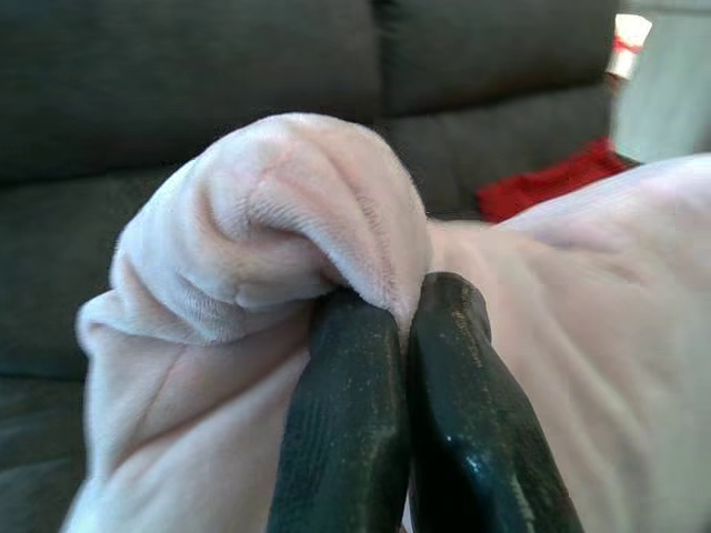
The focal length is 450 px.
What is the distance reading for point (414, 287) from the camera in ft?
0.259

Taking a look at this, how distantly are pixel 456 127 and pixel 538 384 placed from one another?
0.804 metres

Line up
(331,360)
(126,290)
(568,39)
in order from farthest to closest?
(568,39)
(126,290)
(331,360)

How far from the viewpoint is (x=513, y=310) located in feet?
0.378

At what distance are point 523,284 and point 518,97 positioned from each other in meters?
0.903

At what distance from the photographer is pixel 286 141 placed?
0.077 m

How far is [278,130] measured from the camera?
7.9 centimetres

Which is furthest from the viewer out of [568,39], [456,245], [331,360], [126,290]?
[568,39]

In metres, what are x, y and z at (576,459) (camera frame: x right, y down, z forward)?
(0.051, 0.046, 0.105)

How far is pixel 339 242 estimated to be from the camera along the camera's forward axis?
7.3 cm

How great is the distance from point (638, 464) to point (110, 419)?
122mm

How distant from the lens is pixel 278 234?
0.076 m

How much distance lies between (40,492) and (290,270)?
0.455 metres

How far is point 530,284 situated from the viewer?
12.3 centimetres

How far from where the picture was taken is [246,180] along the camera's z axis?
7.4 cm

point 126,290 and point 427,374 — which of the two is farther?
point 126,290

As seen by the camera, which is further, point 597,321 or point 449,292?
point 597,321

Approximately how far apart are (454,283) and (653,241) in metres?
0.104

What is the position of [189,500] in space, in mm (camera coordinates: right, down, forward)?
(-35, 48, 90)

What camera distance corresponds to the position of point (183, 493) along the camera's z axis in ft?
0.297

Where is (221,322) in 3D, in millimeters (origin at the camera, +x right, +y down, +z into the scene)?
(-27, 12, 88)

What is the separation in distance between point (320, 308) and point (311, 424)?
0.084 feet

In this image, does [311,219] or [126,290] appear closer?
[311,219]
